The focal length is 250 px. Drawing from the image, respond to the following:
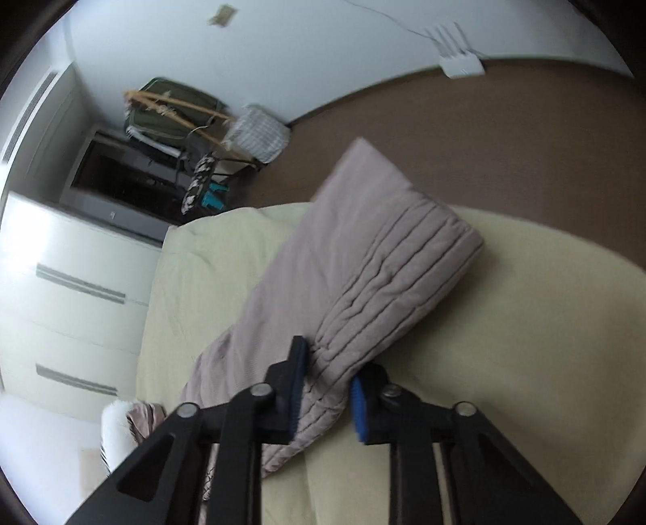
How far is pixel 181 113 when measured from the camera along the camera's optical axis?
1347 millimetres

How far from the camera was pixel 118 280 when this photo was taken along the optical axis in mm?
1509

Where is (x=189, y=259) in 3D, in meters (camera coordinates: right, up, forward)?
(-0.319, 0.050, 0.526)

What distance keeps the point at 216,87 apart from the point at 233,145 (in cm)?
49.5

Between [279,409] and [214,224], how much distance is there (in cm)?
40.7

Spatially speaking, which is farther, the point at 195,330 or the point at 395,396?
the point at 195,330

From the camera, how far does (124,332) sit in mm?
1566

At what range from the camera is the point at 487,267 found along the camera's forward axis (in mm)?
97

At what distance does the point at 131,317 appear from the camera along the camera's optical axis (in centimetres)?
160.6

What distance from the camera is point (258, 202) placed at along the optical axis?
1.672 metres

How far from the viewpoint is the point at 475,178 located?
2.127 feet

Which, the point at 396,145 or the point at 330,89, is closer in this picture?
the point at 396,145

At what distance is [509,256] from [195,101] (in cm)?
213.9

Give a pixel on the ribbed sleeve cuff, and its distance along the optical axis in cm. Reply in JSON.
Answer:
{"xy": [387, 291], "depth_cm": 9.5}

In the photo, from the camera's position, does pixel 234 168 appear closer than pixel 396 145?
No

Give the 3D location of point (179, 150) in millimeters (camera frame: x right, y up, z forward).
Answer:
(-1218, 1098, 1610)

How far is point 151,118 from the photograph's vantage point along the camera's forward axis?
1.241 meters

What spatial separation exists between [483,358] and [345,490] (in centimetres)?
10.0
